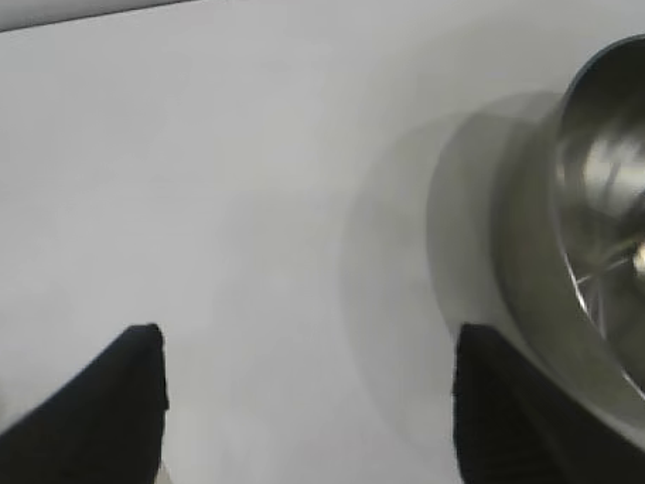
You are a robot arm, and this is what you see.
**Question:** Is the camera more than 8 inches away from pixel [111, 476]?
**Answer:** No

**Question:** what depth is pixel [293, 51] at
Answer in inches. No need to be exact.
**Answer:** Depth: 16 inches.

**Question:** Which has the larger depth value, pixel [601, 428] or pixel [417, 370]?
**Answer:** Pixel [417, 370], I'd say.

**Question:** I want to know how far pixel [234, 249] is from the camera. Answer in inches. No need to be exact.
**Answer:** About 14 inches from the camera.

